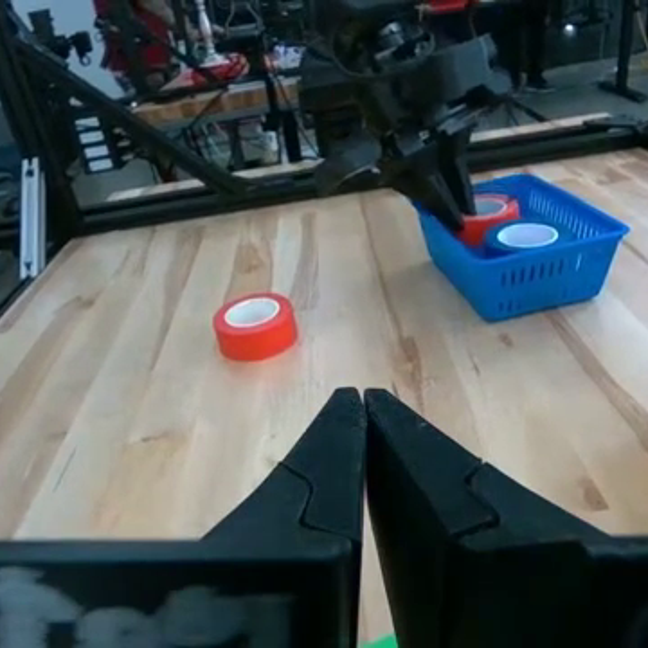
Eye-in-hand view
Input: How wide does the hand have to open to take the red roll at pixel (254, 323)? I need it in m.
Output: 0.06
